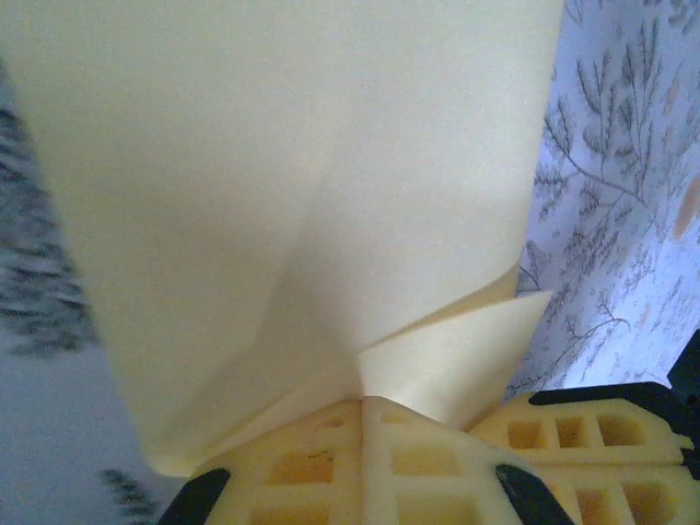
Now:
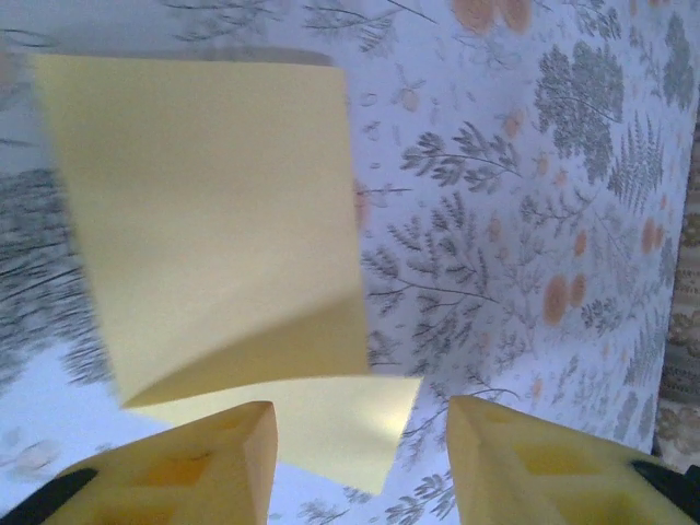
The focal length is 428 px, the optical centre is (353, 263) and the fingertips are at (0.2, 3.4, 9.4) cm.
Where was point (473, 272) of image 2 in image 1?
[637, 159]
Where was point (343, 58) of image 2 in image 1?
out of view
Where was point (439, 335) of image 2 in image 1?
[588, 249]
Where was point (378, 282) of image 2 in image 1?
[549, 162]
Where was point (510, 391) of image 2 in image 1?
[625, 320]
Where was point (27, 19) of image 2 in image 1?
out of view
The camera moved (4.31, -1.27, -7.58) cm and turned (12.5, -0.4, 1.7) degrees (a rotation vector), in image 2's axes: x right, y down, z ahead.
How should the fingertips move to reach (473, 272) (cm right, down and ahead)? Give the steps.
Same point in image 1: (637, 159)
Lens distortion: small
Corrected for the turn = (637, 159) rotated by (-12.5, 0.4, -1.7) degrees = (631, 246)
Parallax in x = 631 − 473 = 158 px
Pixels from centre = 631 − 353 = 278 px
Depth = (focal length × move right − pixels from centre × move ahead) ÷ parallax = (428 × 4.31 − 278 × (-7.58)) ÷ 158 = (1844.68 − (-2107.24)) ÷ 158 = 3951.92 ÷ 158 = 25.0 cm
Right of the camera = (x − centre x) × depth ÷ focal length = (473 − 353) × 25.0 ÷ 428 = 7.0 cm
Down from the camera = (y − centre y) × depth ÷ focal length = (272 − 263) × 25.0 ÷ 428 = 0.5 cm
Offset = (right, down, depth) − fingertips = (7.0, 0.5, 25.0) − (0.2, 3.4, 9.4) = (6.8, -2.9, 15.6) cm
Would closing now pinch that exact spot? no
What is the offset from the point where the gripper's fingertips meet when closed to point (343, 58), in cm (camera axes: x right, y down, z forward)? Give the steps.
Same point in image 1: out of view, so can't triangulate
Depth by eye ≈ 16.9 cm
Right of the camera = (x − centre x) × depth ÷ focal length = (343 − 353) × 16.9 ÷ 428 = -0.4 cm
Down from the camera = (y − centre y) × depth ÷ focal length = (58 − 263) × 16.9 ÷ 428 = -8.1 cm
Offset = (right, down, depth) − fingertips = (-0.4, -8.1, 16.9) − (0.2, 3.4, 9.4) = (-0.6, -11.5, 7.5) cm
Would closing now pinch that exact spot? no
